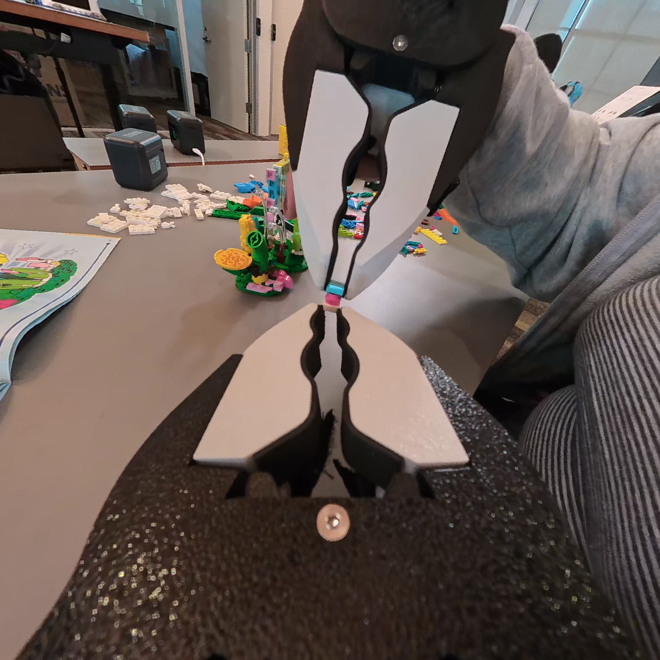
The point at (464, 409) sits 76 millimeters from the camera.
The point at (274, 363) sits 91 millimeters from the camera.
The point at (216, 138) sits 3593 millimeters from the camera.
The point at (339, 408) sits 193 millimeters from the camera.
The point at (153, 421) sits 164 millimeters from the camera.
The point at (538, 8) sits 3889 millimeters from the camera.
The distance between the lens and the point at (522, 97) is 176 millimeters.
